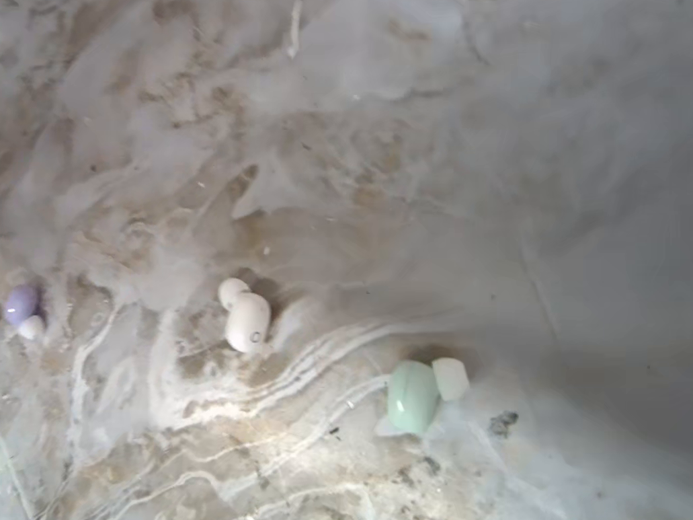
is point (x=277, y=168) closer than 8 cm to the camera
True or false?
False.
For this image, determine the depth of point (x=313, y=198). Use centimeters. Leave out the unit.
17.1
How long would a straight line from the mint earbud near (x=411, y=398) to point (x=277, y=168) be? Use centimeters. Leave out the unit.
9.1
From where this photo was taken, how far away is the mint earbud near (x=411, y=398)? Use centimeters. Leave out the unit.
14.6
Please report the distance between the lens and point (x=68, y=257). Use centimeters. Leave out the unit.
20.6
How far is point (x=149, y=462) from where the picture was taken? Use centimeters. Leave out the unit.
19.2
